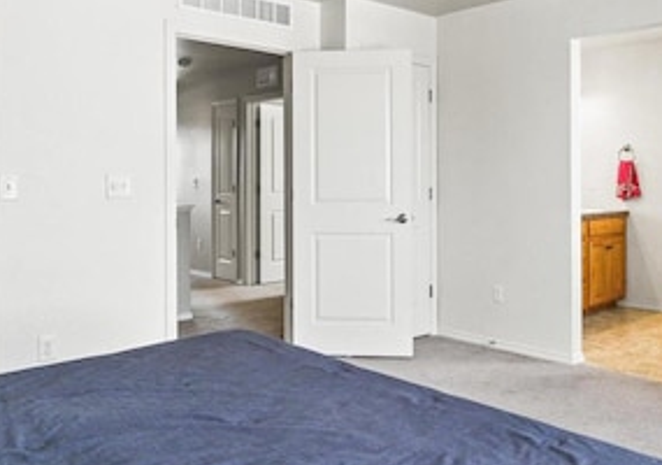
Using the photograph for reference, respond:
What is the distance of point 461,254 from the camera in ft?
16.4

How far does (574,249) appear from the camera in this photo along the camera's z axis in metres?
4.27

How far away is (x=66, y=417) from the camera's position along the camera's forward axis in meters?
1.63

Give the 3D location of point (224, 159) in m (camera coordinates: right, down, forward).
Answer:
(-1.19, -0.86, 8.20)

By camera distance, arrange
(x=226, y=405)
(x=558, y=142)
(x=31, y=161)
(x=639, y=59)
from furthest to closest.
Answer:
(x=639, y=59) → (x=558, y=142) → (x=31, y=161) → (x=226, y=405)

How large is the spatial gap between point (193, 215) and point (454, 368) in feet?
17.2

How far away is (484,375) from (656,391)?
3.27ft

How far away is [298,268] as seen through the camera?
15.6ft

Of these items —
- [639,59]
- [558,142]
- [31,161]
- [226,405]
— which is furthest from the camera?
[639,59]

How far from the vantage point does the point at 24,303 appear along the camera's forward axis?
11.7 feet

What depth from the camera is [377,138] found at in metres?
4.62

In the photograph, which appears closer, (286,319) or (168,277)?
(168,277)

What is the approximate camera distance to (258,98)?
7.54 meters

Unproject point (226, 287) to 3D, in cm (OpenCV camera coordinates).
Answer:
(-111, 60, 793)

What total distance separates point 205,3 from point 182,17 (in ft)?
0.65

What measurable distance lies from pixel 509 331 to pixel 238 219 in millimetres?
4151

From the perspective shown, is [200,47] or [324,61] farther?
[200,47]

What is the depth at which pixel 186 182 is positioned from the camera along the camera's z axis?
8.92 meters

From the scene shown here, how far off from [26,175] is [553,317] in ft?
10.4

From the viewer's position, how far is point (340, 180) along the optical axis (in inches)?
184

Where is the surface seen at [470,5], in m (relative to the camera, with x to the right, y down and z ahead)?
(1.01, -1.63, 4.74)

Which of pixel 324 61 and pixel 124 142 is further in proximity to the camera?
pixel 324 61

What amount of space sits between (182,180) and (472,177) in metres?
5.03
